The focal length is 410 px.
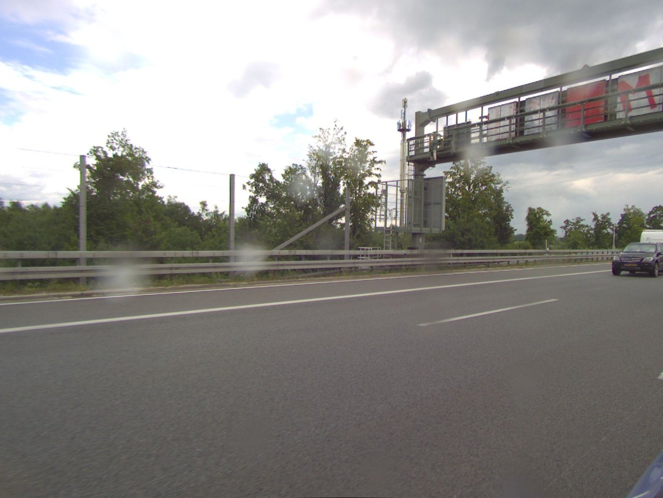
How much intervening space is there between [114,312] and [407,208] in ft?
62.9

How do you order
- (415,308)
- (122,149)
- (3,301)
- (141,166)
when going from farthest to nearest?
(141,166)
(122,149)
(3,301)
(415,308)

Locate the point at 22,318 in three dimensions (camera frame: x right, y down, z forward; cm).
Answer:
(-581, 125, 800)

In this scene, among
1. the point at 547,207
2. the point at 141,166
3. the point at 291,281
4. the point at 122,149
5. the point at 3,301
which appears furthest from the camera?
the point at 547,207

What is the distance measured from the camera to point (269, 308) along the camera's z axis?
9267mm

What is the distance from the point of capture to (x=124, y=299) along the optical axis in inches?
419

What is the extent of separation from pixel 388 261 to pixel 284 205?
21820mm

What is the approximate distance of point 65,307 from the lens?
9.40 m

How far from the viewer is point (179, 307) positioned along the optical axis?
9.26 meters

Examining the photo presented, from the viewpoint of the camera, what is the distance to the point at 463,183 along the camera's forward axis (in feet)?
164

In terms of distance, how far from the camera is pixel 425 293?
11900 millimetres

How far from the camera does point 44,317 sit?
26.4 feet

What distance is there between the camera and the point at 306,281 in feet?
51.1

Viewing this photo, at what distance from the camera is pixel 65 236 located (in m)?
24.5

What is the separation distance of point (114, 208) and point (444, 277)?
73.3 ft

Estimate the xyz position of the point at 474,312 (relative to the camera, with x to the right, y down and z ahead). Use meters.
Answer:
(3.11, 1.32, 8.85)

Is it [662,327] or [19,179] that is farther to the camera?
[19,179]

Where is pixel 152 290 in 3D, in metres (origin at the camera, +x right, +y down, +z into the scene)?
(-5.43, 1.22, 12.72)

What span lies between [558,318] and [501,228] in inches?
2053

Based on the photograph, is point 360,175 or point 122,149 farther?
point 360,175

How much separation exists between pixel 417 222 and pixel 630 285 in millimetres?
10945

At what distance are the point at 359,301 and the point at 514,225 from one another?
2019 inches

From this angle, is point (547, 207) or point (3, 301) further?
point (547, 207)
